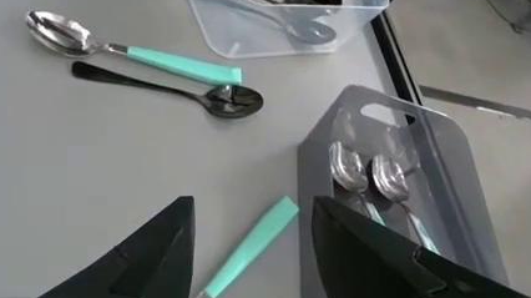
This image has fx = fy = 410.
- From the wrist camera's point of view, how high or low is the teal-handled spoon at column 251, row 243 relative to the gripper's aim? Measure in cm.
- Down by 12.5 cm
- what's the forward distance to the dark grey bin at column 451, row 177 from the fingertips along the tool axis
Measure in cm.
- Roughly 25.1 cm
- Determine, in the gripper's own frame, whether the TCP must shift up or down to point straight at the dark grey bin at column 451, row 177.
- Down
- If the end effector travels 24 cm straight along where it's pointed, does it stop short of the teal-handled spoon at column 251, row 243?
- No
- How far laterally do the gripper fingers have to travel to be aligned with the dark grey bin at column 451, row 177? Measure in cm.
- Right by 20.4 cm
